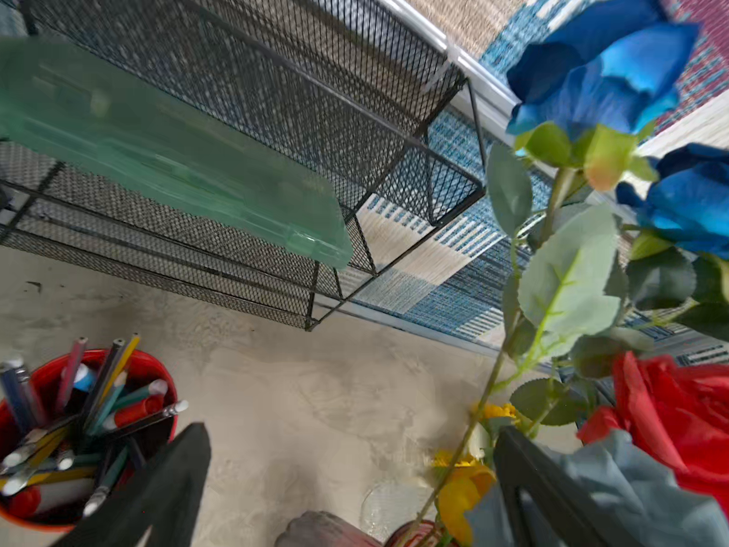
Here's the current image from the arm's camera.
Input: With respect to the gripper, is the red pen cup at [1, 438] located on the left or on the right?
Output: left
